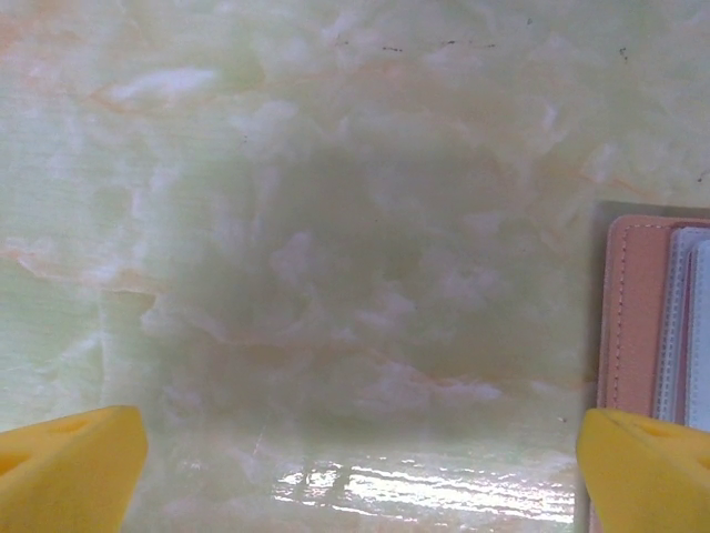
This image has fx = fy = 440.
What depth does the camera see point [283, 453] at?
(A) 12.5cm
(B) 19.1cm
(A)
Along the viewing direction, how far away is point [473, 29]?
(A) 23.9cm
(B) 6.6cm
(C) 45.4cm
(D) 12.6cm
(D)
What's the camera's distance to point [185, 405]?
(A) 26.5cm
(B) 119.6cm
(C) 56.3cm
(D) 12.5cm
(D)
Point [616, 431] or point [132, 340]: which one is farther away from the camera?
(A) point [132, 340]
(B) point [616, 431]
(A)
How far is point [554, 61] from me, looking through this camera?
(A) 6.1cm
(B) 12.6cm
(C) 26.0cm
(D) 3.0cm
(B)
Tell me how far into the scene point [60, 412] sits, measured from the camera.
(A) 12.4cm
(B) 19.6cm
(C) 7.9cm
(A)
